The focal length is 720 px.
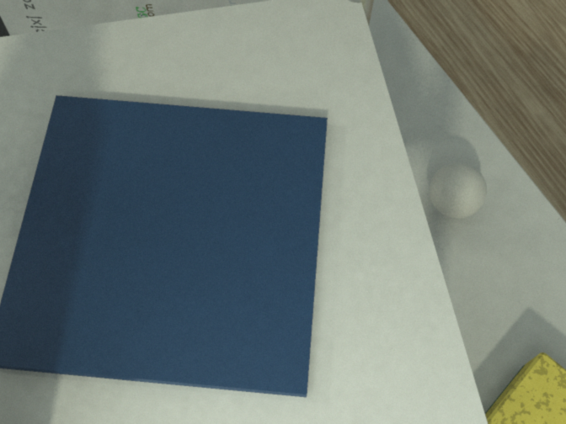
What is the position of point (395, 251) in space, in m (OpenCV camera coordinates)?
(0.040, 0.014, 0.260)

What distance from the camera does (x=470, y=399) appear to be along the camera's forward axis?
0.238 meters

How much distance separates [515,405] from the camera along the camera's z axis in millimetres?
470

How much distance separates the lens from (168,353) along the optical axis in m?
0.238

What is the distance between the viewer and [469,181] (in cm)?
53.5

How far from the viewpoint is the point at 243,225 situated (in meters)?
0.258

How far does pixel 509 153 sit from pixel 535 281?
11.1 centimetres

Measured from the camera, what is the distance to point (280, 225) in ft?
0.848

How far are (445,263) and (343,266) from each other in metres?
0.313

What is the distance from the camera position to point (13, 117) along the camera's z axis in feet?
0.924

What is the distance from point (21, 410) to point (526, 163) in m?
1.365

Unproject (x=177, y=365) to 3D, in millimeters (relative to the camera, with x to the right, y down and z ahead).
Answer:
(-35, 50, 236)

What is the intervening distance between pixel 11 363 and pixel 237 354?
0.242ft

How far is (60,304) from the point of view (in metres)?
0.245

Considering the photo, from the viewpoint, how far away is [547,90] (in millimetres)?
1538

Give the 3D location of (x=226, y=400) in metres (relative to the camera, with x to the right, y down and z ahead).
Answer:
(-0.019, 0.062, 0.236)
